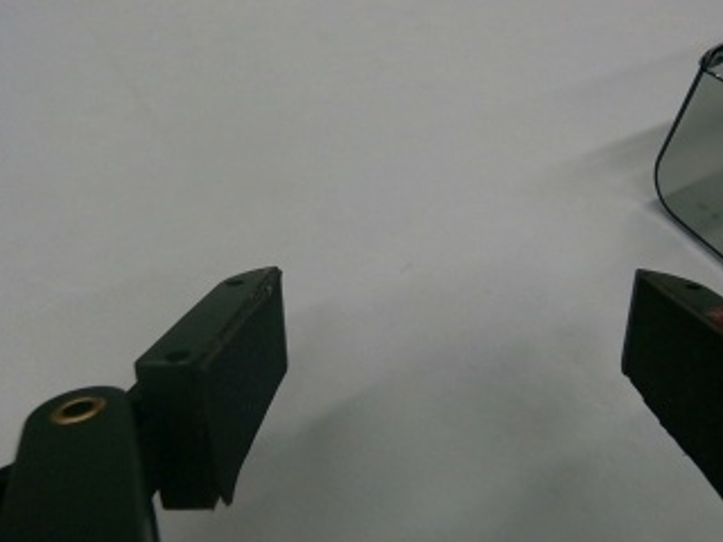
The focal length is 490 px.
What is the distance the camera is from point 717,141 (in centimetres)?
17.3

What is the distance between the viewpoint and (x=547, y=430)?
0.494ft

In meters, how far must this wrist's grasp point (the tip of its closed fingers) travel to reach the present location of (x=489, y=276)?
0.081

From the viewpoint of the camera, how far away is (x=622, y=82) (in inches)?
10.58

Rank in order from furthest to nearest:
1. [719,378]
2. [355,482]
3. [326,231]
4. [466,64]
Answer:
[466,64] > [326,231] > [355,482] > [719,378]

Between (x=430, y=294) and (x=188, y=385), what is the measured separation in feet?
0.404

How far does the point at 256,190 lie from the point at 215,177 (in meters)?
0.020

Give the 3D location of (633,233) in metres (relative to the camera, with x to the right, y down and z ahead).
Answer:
(0.117, -0.016, 0.200)

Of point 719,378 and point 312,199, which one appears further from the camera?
point 312,199

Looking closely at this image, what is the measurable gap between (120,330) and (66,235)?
0.051m

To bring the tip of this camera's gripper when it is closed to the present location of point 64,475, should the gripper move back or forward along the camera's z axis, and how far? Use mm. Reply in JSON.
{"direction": "back", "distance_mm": 56}

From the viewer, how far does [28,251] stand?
0.606 feet

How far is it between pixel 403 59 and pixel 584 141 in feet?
0.376

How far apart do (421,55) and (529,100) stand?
72 millimetres

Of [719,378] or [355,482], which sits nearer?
[719,378]

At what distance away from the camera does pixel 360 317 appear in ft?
0.578

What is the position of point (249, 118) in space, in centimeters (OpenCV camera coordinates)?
(-5.4, -7.5, 24.7)

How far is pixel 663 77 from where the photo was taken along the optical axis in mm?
271

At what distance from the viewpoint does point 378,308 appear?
0.179 m

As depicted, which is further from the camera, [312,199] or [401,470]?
[312,199]

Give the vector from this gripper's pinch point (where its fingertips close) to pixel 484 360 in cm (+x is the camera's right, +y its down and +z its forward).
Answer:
(2.2, 2.3, 5.4)

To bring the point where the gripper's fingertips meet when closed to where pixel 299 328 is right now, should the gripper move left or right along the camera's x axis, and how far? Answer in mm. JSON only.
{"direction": "left", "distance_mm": 42}

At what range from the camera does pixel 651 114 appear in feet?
0.822

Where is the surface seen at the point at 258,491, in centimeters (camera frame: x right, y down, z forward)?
(-2.8, 6.0, 13.7)

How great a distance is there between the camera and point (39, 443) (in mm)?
61

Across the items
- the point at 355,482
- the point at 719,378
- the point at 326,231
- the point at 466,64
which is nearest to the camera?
the point at 719,378

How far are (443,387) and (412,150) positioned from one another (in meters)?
0.122
